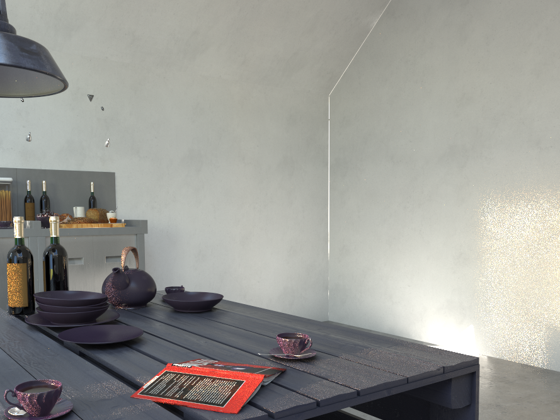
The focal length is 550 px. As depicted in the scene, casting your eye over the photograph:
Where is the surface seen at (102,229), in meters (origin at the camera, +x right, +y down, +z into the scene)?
(-1.22, 0.13, 3.69)

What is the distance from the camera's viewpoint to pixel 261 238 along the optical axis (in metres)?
5.32

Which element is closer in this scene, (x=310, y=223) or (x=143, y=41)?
(x=143, y=41)

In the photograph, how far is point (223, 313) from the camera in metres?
1.94

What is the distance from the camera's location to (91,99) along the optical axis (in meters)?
4.23

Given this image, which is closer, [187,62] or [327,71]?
[187,62]

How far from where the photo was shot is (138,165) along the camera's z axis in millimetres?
4490

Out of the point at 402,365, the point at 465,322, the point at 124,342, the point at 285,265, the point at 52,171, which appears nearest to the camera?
the point at 402,365

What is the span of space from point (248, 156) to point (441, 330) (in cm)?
230

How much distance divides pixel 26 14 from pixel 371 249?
11.7 feet

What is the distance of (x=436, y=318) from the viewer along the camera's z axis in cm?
492

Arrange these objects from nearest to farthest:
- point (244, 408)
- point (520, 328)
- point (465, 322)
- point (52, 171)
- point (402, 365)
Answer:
1. point (244, 408)
2. point (402, 365)
3. point (52, 171)
4. point (520, 328)
5. point (465, 322)

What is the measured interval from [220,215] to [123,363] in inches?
149

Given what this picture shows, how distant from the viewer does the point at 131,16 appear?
13.7 feet

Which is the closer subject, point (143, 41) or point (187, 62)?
point (143, 41)

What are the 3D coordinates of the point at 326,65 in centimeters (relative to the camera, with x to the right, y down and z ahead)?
(45, -140, 556)

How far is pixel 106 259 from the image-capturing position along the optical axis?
376 centimetres

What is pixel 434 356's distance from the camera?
1395 mm

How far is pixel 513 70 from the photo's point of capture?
4.46m

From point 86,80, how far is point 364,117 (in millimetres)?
2663

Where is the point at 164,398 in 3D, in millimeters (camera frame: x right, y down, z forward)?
(-222, 359, 1007)

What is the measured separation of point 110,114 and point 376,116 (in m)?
2.51

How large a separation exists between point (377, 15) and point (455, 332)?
9.68 ft
